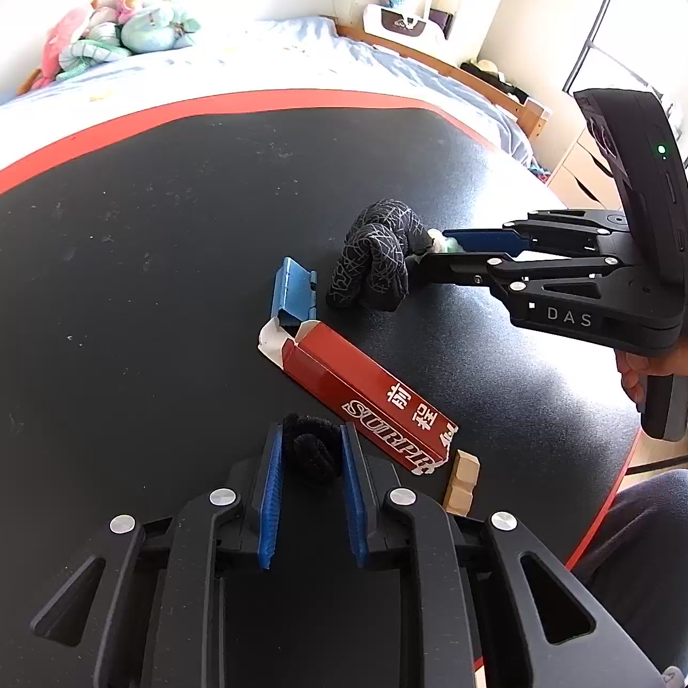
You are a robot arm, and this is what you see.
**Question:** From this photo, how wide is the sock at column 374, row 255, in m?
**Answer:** 0.033 meters, roughly.

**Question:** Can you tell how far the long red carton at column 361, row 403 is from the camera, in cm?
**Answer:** Approximately 13.0 centimeters.

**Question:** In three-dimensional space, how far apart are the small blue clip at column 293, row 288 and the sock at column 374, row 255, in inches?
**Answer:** roughly 1.6 inches

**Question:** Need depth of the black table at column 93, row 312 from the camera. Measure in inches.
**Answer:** It's roughly 5.6 inches from the lens.

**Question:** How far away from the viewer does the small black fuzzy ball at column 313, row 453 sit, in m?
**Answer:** It's about 0.115 meters away.

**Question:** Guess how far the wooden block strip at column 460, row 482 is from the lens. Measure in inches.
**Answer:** Approximately 5.1 inches.

